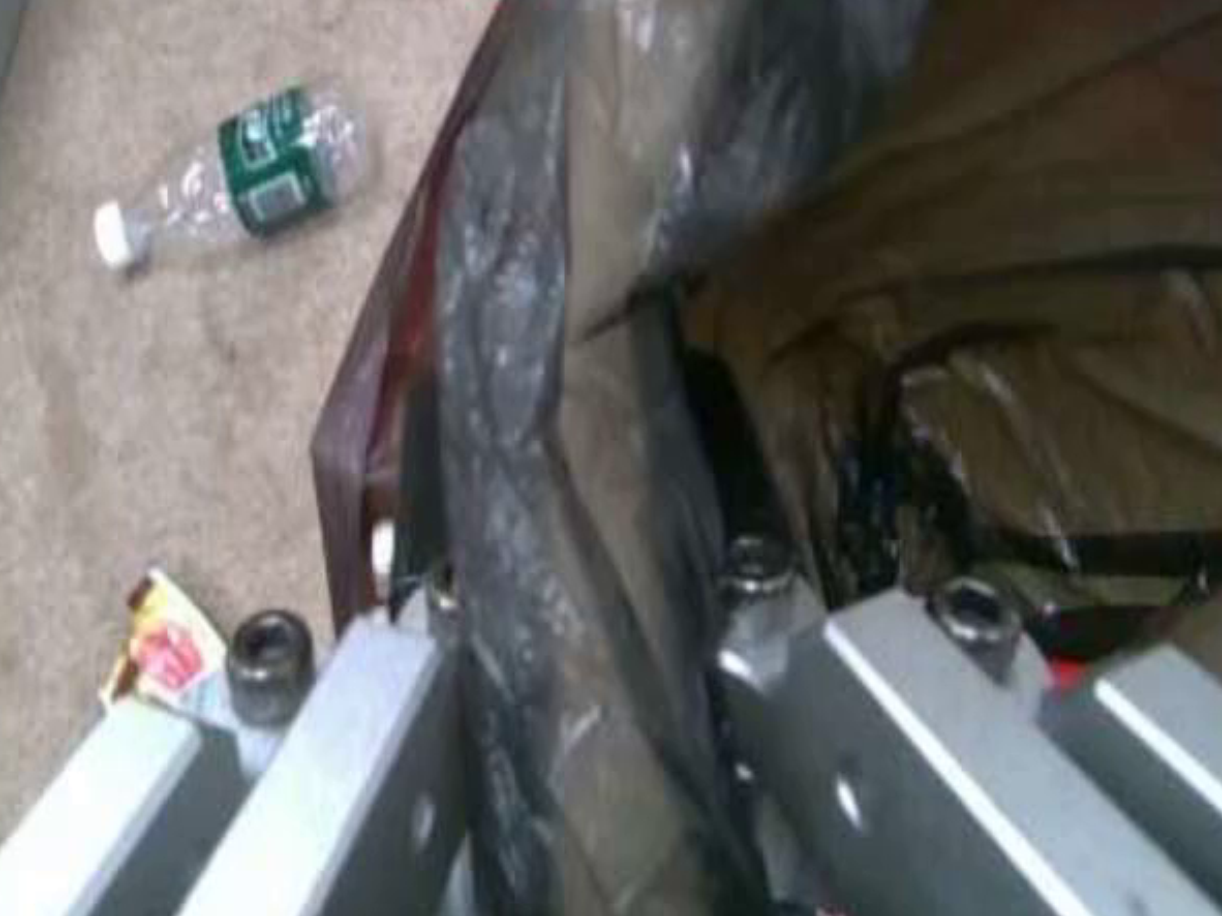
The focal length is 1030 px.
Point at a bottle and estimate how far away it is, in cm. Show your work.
Pixel: (290, 160)
Edges: (100, 253), (361, 122)
Span in the image = sqrt((361 - 100)^2 + (253 - 122)^2) = 292 px
Physical span ≈ 19.0 cm
Depth = focal length * physical span / span in the image = 1030 * 19.0 / 292 = 67.0 cm
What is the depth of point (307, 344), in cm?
67.0
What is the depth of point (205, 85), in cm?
80.1
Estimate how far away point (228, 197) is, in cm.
68.2
